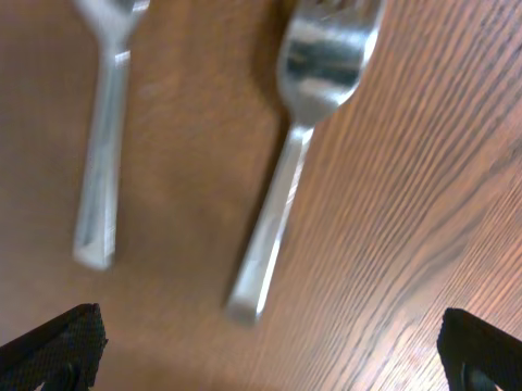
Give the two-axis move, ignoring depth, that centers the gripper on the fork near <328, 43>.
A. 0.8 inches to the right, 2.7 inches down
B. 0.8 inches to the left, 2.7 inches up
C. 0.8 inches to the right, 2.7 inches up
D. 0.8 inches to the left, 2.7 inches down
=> C
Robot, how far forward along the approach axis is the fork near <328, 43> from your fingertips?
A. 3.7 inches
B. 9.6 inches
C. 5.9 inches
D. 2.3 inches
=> D
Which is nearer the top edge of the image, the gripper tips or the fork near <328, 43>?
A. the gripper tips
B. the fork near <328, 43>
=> B
